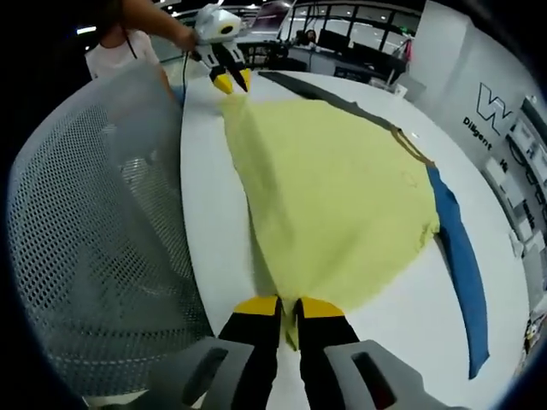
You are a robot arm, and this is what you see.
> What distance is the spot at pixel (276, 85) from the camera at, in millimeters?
Roughly 405 mm
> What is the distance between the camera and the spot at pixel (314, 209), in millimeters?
Roughly 185 mm
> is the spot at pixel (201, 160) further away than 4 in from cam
Yes
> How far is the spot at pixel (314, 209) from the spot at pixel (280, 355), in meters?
Roughly 0.14 m
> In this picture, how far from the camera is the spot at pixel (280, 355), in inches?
Roughly 4 in
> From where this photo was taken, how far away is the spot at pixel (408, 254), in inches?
Roughly 7 in
